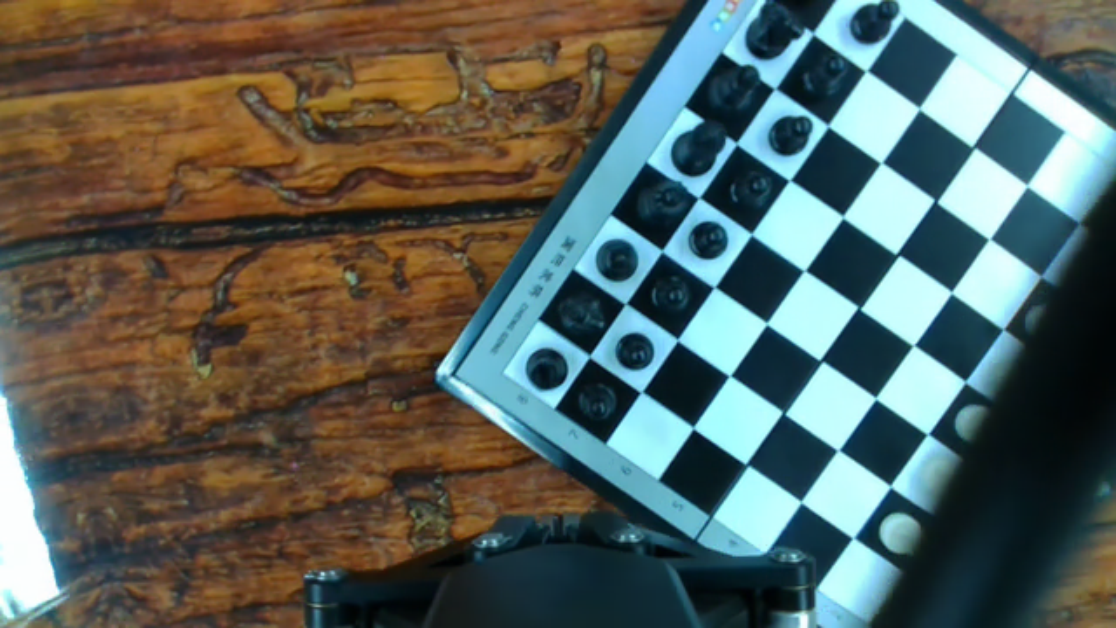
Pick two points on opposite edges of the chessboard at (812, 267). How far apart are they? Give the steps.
Real size: about 16.5 cm
Edges: (602, 134), (997, 386)
Size in pixels = sqrt((997 - 602)^2 + (386 - 134)^2) = 469 px
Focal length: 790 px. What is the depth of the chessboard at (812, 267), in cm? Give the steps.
Depth = focal length * real size / size in pixels = 790 * 16.5 / 469 = 27.8 cm
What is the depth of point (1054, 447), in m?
0.279
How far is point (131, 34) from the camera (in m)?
0.289
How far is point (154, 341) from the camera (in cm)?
29.6
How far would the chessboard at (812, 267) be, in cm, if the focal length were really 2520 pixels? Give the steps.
Depth = focal length * real size / size in pixels = 2520 * 16.5 / 469 = 88.7 cm
